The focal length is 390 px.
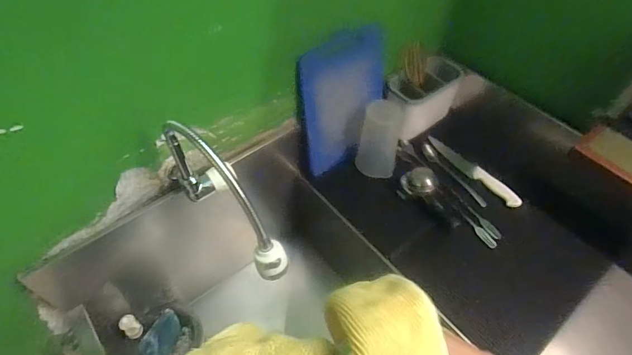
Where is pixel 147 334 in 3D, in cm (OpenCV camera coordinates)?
(-37.0, 34.3, 84.6)

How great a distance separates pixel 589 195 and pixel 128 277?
3.673 ft

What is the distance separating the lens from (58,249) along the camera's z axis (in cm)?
63.5

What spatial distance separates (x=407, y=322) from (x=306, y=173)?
27.72 inches

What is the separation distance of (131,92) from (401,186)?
1.857ft

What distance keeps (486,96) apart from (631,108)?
0.951 feet

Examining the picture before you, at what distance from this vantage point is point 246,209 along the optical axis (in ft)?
1.741

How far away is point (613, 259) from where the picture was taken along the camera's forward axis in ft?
2.523

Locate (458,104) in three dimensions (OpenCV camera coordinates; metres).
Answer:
(0.365, -0.188, 0.993)

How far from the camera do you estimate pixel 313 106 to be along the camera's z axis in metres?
0.793

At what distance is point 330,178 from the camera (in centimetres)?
89.6

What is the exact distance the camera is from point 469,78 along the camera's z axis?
95.7cm

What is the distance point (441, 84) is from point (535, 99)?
0.219 m

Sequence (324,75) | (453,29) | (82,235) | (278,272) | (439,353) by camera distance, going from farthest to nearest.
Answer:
(453,29), (324,75), (82,235), (278,272), (439,353)

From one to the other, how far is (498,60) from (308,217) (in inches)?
23.90

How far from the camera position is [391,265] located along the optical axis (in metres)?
0.780

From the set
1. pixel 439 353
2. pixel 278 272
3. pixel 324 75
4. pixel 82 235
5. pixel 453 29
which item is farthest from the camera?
pixel 453 29

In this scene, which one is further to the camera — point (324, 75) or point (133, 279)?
point (133, 279)

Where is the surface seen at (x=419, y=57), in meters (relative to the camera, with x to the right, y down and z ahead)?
(0.249, -0.288, 0.929)

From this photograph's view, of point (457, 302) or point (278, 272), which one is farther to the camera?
point (457, 302)

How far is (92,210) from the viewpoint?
2.069 ft

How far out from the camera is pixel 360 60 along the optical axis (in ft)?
2.651

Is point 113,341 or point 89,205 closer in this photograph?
point 89,205
